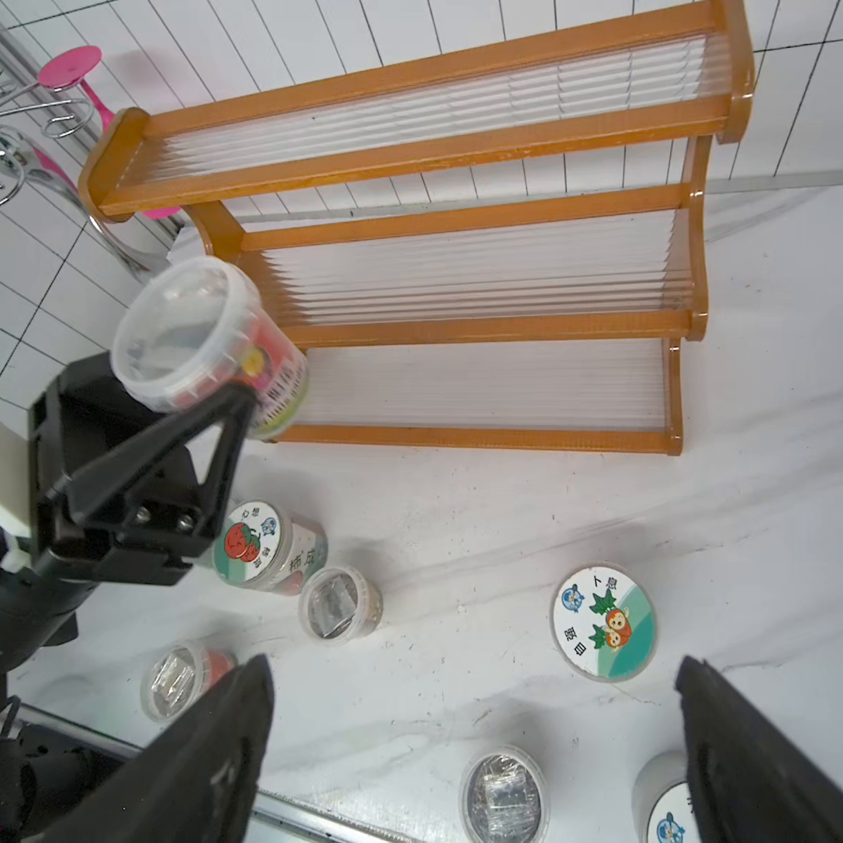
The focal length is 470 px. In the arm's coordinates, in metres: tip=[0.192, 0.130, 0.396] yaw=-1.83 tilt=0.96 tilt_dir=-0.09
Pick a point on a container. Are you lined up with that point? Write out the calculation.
Container: pixel (272, 546)
Where the gripper would land if it went straight down: (568, 684)
Offset right in the image ≈ -0.271 m
Offset up in the image ≈ 0.109 m
Image right, in the arm's axes = (cos(yaw), sin(yaw)) = (cos(-1.83), sin(-1.83)) = (-0.256, -0.967)
Image up, in the arm's axes = (-sin(yaw), cos(yaw)) = (0.967, -0.256)
Move = offset right · image right + offset up · image up = -0.271 · (-0.256, -0.967) + 0.109 · (0.967, -0.256) = (0.175, 0.234) m
New position = tip + move = (0.192, 0.130) + (0.175, 0.234) = (0.367, 0.364) m
Distance to move = √(0.175² + 0.234²) = 0.292 m
Lined up (within 0.02 m)? 0.292 ≥ 0.02, so no
